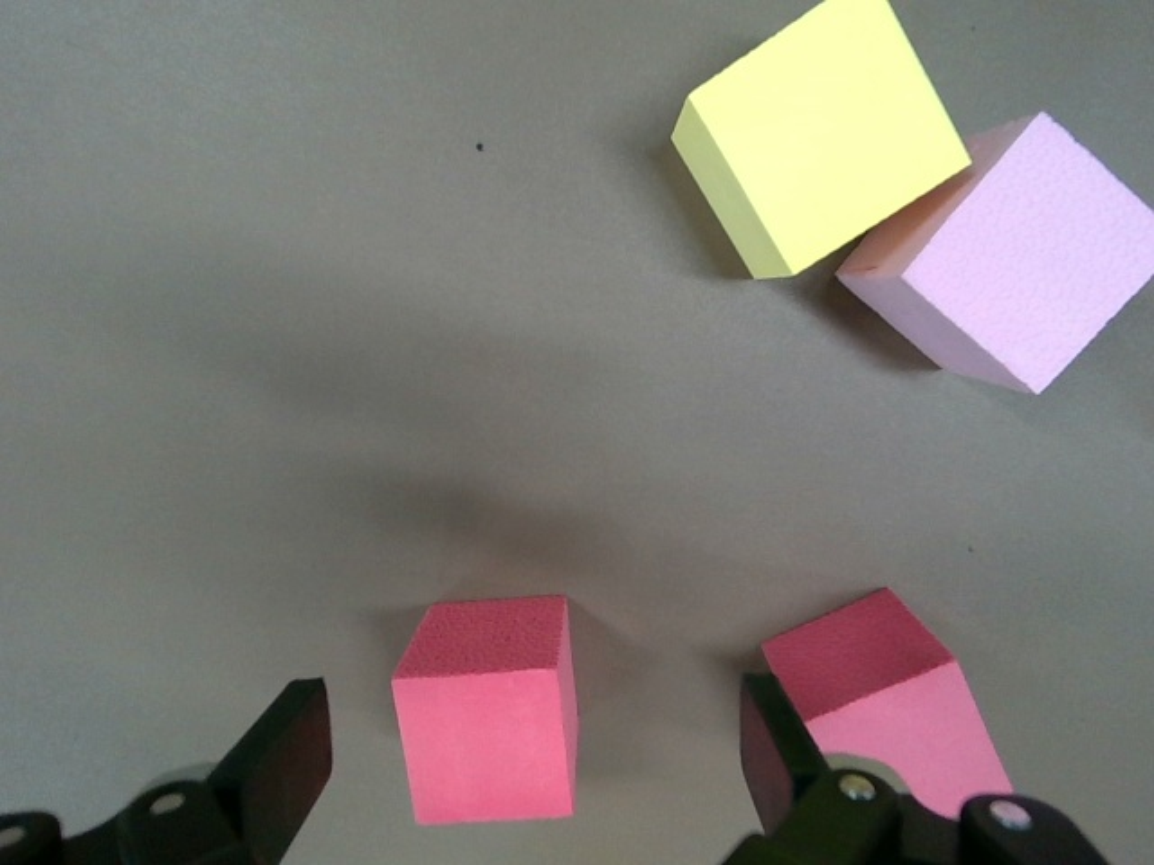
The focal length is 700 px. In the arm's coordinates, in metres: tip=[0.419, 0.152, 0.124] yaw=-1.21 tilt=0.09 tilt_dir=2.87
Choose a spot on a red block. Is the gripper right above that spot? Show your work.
Red block: pixel (487, 728)
Going straight down, the gripper lands at: (568, 519)
Error right in the image: about -0.026 m
Error up in the image: about -0.060 m
Image right, in the arm's axes = (cos(yaw), sin(yaw)) = (cos(-1.21), sin(-1.21)) = (0.353, -0.936)
Image up, in the arm's axes = (-sin(yaw), cos(yaw)) = (0.936, 0.353)
Move = error right * image right + error up * image up = -0.026 * (0.353, -0.936) + (-0.060) * (0.936, 0.353) = (-0.065, 0.003) m
Target = tip + move = (0.419, 0.152) + (-0.065, 0.003) = (0.354, 0.155) m
Length of the move = sqrt((-0.065)^2 + 0.003^2) = 0.065 m
Lined up (within 0.02 m)? 0.065 >= 0.02, so no
